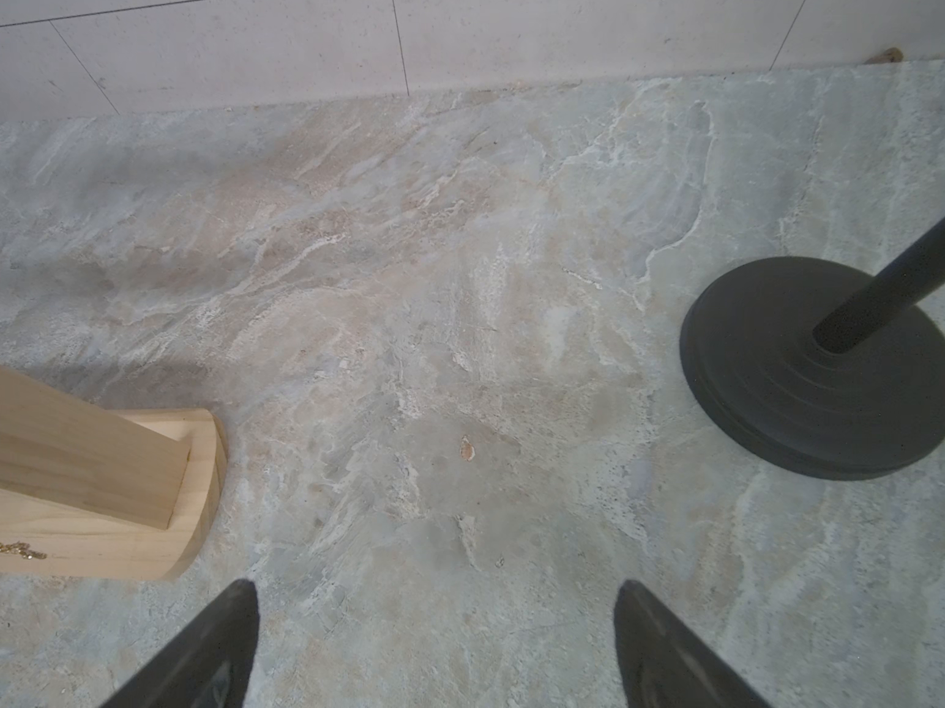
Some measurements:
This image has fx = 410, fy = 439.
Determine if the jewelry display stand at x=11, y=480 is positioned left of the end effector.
yes
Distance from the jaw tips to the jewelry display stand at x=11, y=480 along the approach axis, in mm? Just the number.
52
